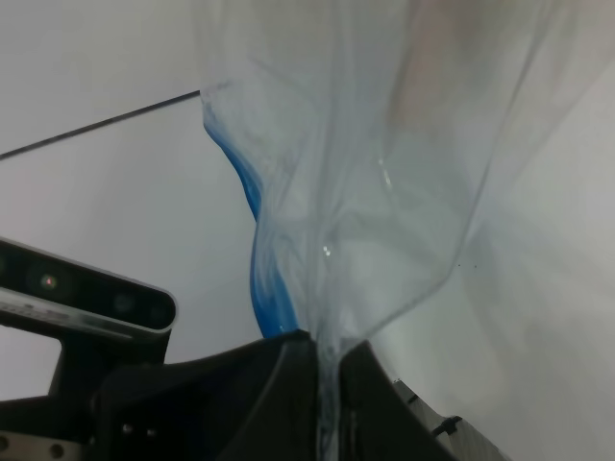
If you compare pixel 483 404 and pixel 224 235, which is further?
pixel 224 235

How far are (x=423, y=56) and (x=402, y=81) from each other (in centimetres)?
3.0

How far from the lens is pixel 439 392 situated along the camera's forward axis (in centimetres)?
51.6

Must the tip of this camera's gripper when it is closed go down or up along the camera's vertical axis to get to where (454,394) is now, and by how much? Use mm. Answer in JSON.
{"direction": "down", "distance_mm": 103}

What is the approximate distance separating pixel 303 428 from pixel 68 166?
25.14 inches

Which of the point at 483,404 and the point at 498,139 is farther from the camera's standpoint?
the point at 483,404

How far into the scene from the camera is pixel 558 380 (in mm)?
324

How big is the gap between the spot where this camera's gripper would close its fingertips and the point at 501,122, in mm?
213

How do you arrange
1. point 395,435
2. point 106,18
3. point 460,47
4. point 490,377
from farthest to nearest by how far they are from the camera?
point 106,18
point 490,377
point 460,47
point 395,435

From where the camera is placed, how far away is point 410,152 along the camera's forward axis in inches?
14.49

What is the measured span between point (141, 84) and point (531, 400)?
489mm

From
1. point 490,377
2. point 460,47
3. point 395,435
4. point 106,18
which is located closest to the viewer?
point 395,435

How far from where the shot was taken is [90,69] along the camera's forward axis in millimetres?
604

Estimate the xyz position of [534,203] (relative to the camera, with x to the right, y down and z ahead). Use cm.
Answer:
(11.4, -1.6, 29.0)

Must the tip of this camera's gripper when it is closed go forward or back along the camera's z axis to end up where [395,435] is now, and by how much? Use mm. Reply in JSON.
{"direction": "back", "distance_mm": 37}

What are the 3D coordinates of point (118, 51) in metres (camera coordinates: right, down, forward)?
(-0.192, -0.188, 0.600)

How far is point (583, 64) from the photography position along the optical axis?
229mm

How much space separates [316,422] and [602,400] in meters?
0.253

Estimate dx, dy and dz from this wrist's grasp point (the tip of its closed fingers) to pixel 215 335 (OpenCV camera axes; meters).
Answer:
(-0.129, 0.110, 0.683)

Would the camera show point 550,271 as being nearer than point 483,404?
Yes

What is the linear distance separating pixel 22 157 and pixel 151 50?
18.4cm

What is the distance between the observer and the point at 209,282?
0.764 meters

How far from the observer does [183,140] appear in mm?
674

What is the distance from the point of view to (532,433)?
37.7 cm

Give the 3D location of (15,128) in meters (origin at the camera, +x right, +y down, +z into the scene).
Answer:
(-0.303, -0.111, 0.612)

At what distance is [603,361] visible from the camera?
0.277 meters

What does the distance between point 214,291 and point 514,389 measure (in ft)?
1.539
